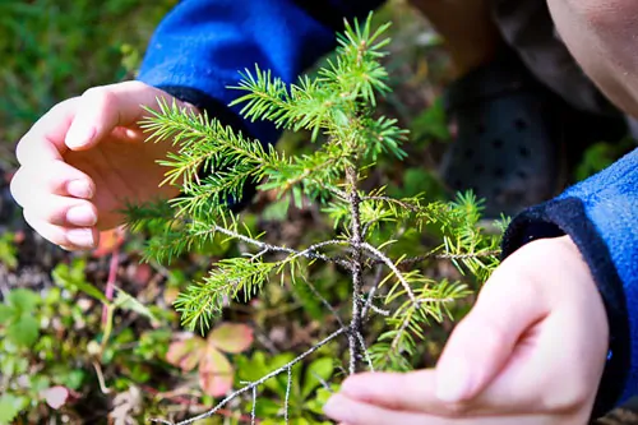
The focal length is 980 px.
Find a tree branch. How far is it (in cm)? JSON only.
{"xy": [260, 379], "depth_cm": 44.5}
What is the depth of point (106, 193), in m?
0.512
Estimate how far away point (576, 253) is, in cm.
40.7
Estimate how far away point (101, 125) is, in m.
0.463
